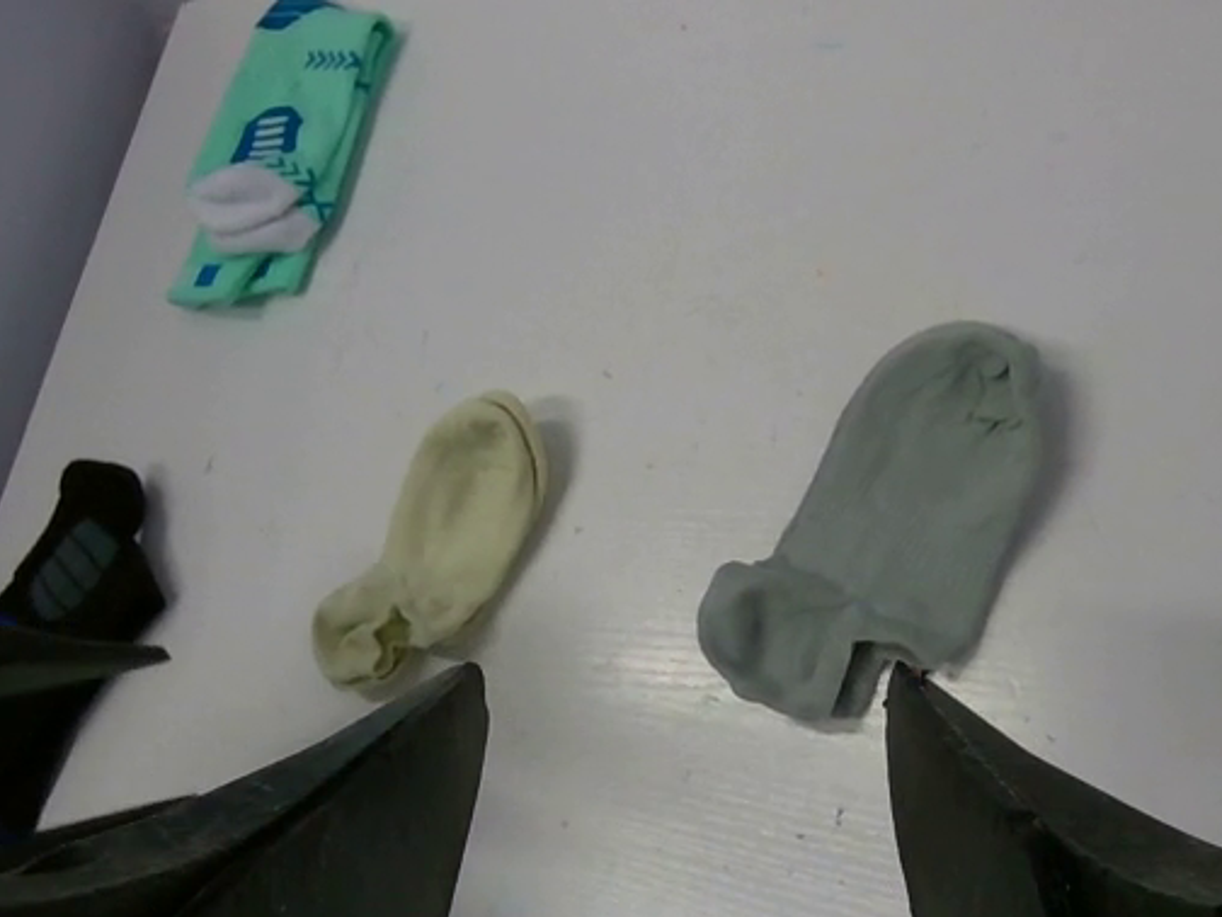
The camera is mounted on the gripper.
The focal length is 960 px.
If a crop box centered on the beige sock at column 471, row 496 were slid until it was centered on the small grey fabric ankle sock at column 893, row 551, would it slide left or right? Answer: right
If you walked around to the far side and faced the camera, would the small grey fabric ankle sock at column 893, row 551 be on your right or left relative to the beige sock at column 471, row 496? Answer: left
